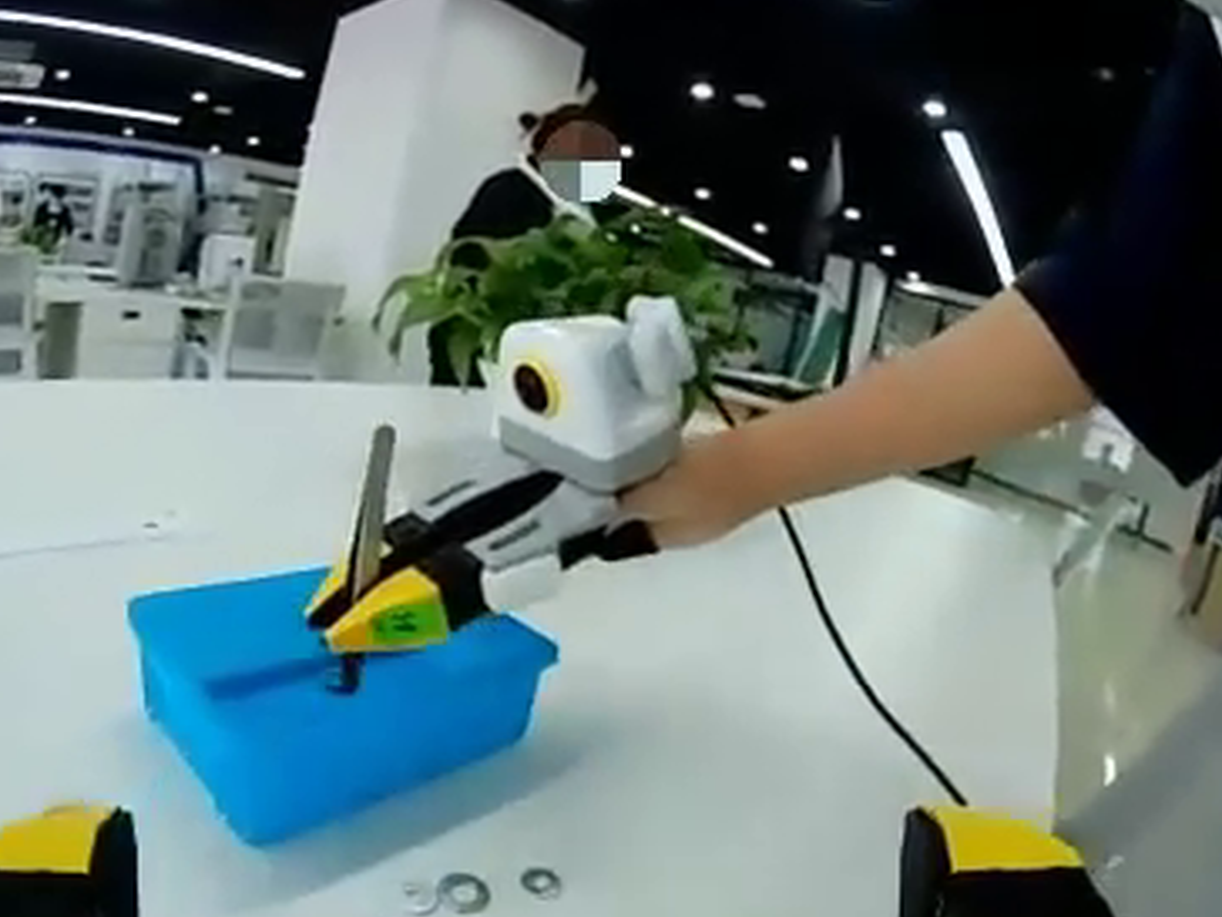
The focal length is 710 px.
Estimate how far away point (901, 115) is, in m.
3.405
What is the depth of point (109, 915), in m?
0.073
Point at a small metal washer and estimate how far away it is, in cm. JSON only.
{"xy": [468, 891], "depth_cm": 23.3}
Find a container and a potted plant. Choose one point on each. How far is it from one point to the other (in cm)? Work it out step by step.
Container: pixel (287, 750), depth ≈ 22.2 cm
Potted plant: pixel (562, 270), depth ≈ 73.5 cm
Difference across the image ≈ 35.5 cm
Depth difference = 73.5 − 22.2 = 51.3 cm
Straight-line distance = √(difference across the image² + depth difference²) = √(35.5² + 51.3²) = 62.4 cm
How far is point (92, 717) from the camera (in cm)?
27.0
